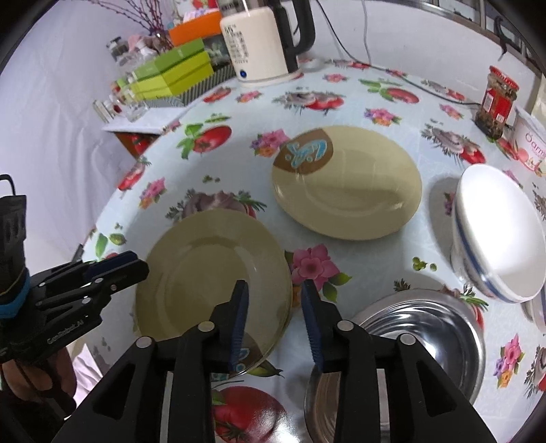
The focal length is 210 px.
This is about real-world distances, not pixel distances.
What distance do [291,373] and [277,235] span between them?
0.12 meters

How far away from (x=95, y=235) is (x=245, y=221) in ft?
0.99

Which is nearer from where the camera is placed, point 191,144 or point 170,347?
point 170,347

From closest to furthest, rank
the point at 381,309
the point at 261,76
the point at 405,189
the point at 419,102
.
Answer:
the point at 381,309, the point at 405,189, the point at 419,102, the point at 261,76

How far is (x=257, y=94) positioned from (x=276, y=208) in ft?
0.91

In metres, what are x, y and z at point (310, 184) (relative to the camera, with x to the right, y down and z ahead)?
(0.036, -0.046, 0.198)

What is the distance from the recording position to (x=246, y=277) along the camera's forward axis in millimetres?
152

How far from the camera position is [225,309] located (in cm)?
9.0

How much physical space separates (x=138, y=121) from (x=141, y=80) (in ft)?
0.44

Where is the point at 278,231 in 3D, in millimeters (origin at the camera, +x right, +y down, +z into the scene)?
(5, 0, 191)

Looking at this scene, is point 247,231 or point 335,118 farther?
point 335,118

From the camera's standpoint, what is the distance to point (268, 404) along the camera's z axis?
122 mm

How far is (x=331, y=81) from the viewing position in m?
0.33

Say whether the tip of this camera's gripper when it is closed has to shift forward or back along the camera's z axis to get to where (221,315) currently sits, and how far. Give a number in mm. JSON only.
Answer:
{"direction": "back", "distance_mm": 43}

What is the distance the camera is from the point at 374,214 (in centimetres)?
16.7

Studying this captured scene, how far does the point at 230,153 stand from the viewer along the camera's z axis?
10.31 inches

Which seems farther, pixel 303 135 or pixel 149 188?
pixel 149 188

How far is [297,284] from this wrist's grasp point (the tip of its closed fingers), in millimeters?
40

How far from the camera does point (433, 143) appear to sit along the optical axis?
0.666 feet

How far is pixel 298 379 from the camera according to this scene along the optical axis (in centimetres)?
12.9

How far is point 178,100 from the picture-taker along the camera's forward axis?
1.293 feet

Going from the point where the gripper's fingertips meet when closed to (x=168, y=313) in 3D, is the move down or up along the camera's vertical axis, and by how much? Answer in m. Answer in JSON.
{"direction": "down", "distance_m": 0.029}

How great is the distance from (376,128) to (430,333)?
0.25 m

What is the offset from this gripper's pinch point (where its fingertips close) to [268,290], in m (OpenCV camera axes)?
(-0.004, 0.001, 0.003)

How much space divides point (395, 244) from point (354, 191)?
2.51 inches

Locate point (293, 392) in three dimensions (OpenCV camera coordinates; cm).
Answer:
(1.6, 12.1, 12.4)

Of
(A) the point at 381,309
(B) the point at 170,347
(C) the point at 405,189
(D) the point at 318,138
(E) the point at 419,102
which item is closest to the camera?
(B) the point at 170,347
